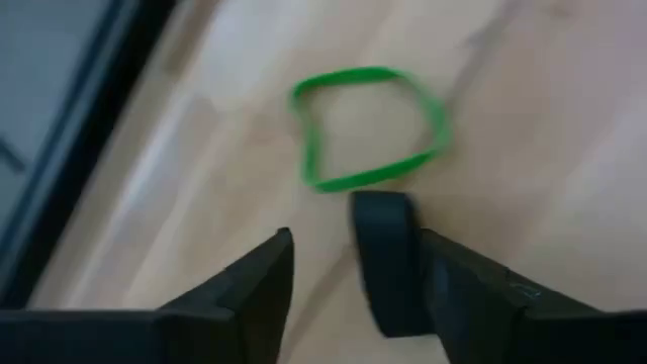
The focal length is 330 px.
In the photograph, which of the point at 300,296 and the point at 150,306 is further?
the point at 150,306

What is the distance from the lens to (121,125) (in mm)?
167

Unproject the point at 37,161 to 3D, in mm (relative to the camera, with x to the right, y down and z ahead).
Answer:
(-142, -12, 159)

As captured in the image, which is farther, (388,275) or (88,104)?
(88,104)

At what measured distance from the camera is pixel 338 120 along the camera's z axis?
5.30 inches

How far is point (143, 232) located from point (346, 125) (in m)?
0.115

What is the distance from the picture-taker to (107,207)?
6.71 inches

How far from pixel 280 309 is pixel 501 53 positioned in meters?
0.115

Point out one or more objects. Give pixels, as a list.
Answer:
- green rubber band [366,125]

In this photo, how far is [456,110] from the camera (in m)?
0.122

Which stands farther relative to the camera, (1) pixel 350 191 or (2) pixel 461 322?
(1) pixel 350 191

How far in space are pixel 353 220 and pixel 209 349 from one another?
0.231 feet

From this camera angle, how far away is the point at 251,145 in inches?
5.75

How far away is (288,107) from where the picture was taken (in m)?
0.141

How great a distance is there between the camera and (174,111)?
15.8 centimetres

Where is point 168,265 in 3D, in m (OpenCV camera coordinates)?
(-0.078, 0.039, 0.160)

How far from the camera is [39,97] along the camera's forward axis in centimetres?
18.0

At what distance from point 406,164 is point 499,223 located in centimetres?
4.0
